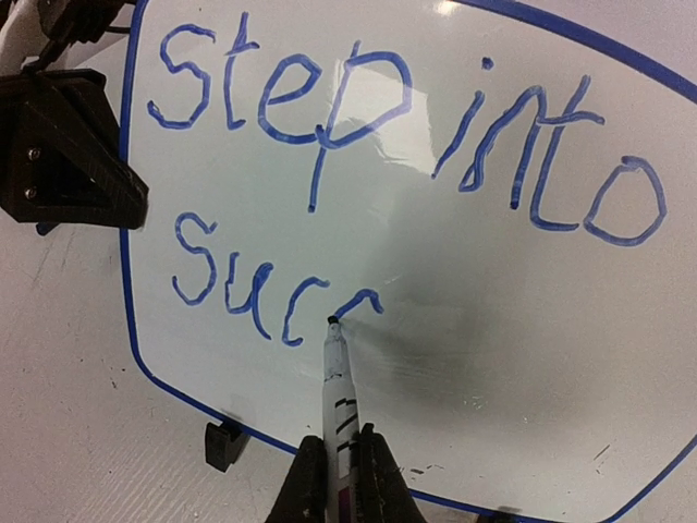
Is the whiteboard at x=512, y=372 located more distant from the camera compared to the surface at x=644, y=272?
yep
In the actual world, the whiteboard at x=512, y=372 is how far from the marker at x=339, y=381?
Between the whiteboard at x=512, y=372 and the marker at x=339, y=381, the distance is 67 mm.
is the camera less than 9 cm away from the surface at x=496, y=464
nope
